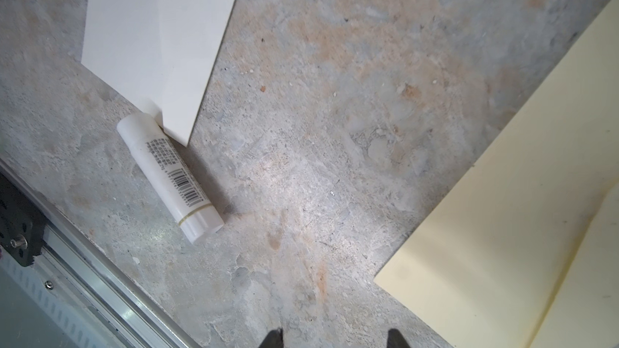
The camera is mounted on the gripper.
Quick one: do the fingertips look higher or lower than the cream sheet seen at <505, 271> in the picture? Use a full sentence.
In the picture, the fingertips appear lower than the cream sheet seen at <505, 271>.
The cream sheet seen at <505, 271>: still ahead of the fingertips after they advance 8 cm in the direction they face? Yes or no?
No
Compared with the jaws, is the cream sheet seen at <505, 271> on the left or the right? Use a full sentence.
The cream sheet seen at <505, 271> lies to the gripper's right.
